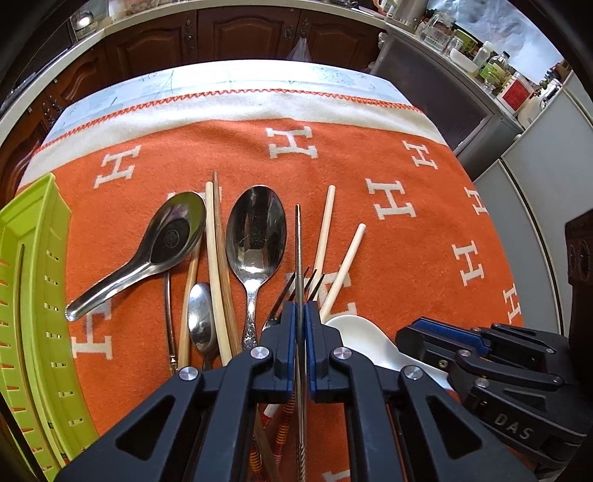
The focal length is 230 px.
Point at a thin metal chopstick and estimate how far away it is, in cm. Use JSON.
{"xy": [298, 244], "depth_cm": 15.2}
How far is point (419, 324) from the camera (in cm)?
13.5
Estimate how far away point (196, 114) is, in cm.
19.7
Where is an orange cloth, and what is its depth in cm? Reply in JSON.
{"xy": [389, 259], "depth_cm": 17.2}
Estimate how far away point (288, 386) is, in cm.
6.8
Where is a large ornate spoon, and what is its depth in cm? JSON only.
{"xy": [256, 230], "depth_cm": 14.0}
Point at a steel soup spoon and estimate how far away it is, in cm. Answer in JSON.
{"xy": [162, 241], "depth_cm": 13.3}
